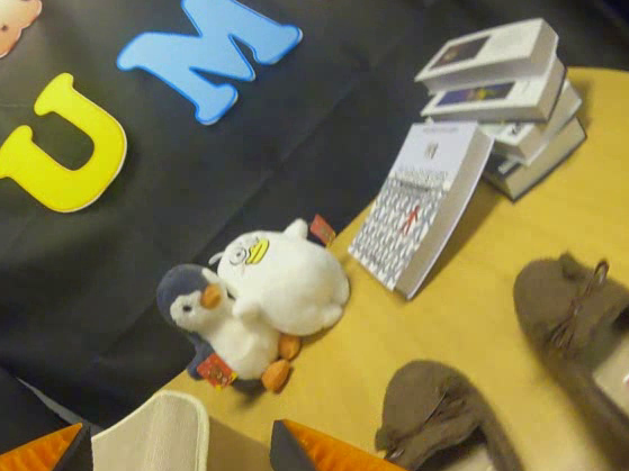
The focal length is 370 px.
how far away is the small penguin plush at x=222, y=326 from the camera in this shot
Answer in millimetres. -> 464mm
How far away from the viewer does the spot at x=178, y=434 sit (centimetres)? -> 24.6cm
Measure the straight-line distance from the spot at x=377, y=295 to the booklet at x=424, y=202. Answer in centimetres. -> 14.9cm
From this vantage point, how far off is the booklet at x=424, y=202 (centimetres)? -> 45.9cm
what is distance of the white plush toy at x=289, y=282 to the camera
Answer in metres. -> 0.482m
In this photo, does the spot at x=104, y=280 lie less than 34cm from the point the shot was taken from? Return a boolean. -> false
